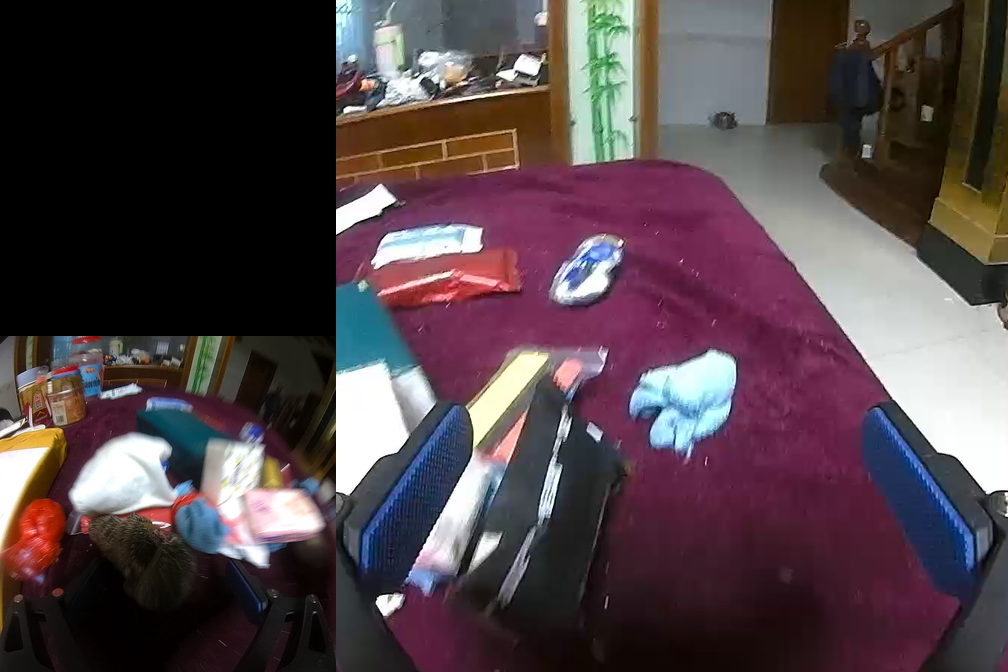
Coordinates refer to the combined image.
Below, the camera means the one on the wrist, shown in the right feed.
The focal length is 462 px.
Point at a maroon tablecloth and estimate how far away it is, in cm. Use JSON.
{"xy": [746, 288], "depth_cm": 40.5}
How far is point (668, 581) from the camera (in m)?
0.180
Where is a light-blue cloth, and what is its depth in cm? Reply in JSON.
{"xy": [689, 398], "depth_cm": 23.8}
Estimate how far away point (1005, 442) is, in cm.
103.3
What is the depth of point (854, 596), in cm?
16.4
